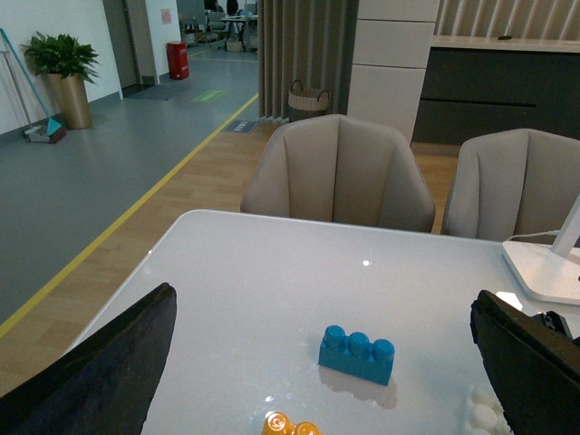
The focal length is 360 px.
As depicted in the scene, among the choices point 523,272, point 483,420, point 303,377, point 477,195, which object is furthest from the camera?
point 477,195

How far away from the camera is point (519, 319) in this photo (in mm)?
84

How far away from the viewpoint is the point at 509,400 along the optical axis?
84mm

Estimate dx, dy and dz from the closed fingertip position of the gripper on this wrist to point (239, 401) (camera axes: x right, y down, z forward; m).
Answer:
(-0.070, 0.201, 0.347)

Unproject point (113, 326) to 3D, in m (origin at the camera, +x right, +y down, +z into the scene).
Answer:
(-0.038, 0.023, 0.079)

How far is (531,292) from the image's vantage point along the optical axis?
2.056 feet

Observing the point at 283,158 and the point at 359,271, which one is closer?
the point at 359,271

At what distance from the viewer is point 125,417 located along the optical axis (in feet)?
0.250

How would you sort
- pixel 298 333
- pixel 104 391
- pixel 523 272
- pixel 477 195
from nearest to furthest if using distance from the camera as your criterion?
pixel 104 391
pixel 298 333
pixel 523 272
pixel 477 195

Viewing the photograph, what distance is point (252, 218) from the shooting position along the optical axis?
852mm

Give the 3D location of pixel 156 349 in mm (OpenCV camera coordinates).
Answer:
(-32, 31, 87)

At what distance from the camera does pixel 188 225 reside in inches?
32.05

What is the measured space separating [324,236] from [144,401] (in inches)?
28.60

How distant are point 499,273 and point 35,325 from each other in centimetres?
170.1

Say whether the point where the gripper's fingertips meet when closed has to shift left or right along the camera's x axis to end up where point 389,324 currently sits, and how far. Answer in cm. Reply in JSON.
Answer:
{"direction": "right", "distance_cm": 14.8}

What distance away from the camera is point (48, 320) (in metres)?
1.520

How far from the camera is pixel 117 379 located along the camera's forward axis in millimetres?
72

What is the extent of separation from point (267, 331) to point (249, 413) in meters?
0.133

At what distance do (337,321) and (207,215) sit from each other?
432 millimetres

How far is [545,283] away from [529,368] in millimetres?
696

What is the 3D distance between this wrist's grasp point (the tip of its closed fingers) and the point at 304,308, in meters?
0.506

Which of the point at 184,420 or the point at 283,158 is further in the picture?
the point at 283,158

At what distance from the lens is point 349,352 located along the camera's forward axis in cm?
46.3

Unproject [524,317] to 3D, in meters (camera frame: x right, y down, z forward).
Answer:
(0.056, 0.023, 0.085)

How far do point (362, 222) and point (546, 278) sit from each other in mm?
400

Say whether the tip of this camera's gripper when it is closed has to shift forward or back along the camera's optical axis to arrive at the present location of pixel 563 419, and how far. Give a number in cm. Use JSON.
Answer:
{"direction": "back", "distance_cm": 3.1}

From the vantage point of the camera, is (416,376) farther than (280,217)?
No
